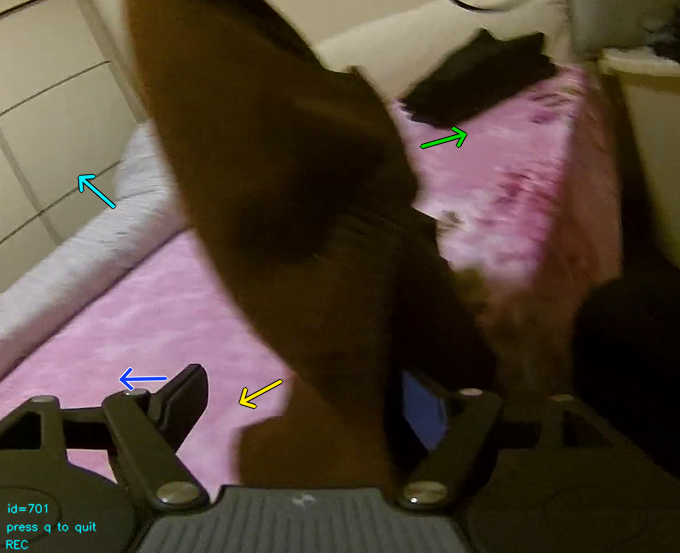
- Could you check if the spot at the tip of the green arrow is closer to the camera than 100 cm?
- Yep
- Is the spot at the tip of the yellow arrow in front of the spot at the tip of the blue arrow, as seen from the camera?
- Yep
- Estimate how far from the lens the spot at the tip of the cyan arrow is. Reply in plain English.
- The range from the camera to the spot at the tip of the cyan arrow is 168.0 cm.
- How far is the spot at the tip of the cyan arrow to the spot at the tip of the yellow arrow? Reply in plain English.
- From the spot at the tip of the cyan arrow to the spot at the tip of the yellow arrow it is 185.3 cm.
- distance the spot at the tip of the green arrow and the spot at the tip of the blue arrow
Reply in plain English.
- The actual distance between the spot at the tip of the green arrow and the spot at the tip of the blue arrow is close to 63.5 cm.
